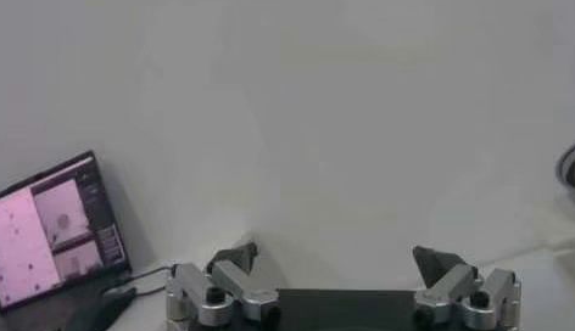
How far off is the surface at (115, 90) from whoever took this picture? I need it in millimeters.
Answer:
824 millimeters
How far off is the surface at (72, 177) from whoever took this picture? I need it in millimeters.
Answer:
843 millimeters
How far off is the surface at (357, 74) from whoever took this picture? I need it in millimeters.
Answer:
676 millimeters
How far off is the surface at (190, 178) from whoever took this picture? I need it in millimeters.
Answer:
805 millimeters
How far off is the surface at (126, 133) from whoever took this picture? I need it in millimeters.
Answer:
832 millimeters
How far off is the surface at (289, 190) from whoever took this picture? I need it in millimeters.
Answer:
748 millimeters
